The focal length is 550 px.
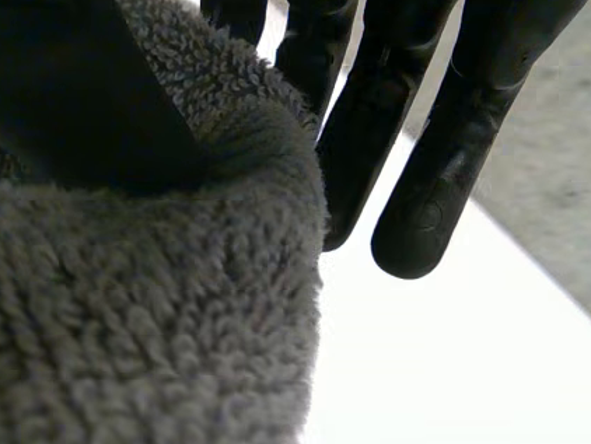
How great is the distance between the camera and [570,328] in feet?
1.871

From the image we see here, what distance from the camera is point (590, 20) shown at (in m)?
0.628

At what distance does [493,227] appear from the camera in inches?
26.11

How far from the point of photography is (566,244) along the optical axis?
659 mm

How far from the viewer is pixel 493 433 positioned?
316 millimetres

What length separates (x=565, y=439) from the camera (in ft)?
1.195

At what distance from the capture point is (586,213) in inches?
25.49

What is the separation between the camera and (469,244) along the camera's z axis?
0.563 meters

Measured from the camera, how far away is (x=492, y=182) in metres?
0.693
